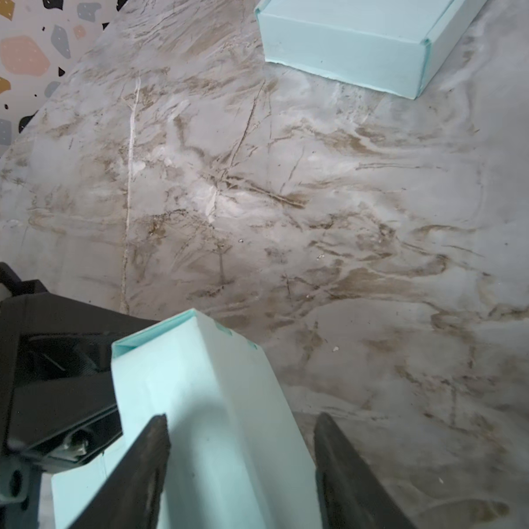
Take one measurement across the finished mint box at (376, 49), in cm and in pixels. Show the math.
Real span ≈ 15.4 cm
Edges: (263, 49), (452, 49)
Apparent span = 452 - 263 = 189 px
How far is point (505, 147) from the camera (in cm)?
18.8
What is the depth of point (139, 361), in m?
0.12
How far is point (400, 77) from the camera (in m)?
0.21
